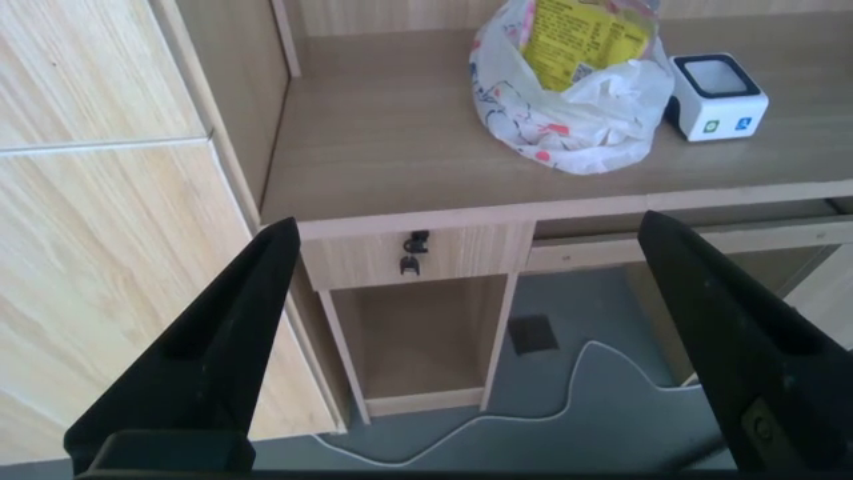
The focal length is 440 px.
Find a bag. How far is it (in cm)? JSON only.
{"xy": [579, 128], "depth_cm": 49.0}
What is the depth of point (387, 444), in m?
0.987
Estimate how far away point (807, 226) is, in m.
0.621
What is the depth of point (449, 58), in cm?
70.0
